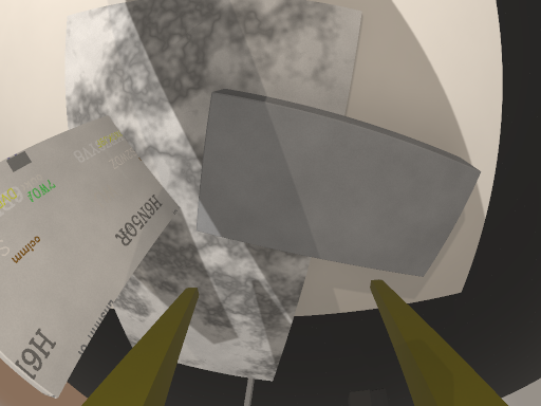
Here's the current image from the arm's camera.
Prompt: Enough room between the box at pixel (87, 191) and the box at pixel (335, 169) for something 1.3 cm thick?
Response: Yep

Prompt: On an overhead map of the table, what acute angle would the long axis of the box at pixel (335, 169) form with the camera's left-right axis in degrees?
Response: Approx. 12°

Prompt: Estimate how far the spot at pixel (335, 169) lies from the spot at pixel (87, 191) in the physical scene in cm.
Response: Approx. 14.7 cm

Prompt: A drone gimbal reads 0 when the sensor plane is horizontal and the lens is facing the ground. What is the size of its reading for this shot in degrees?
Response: Approx. 28°

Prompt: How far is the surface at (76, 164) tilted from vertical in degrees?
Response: Approx. 0°

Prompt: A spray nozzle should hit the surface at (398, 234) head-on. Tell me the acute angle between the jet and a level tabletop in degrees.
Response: Approx. 90°

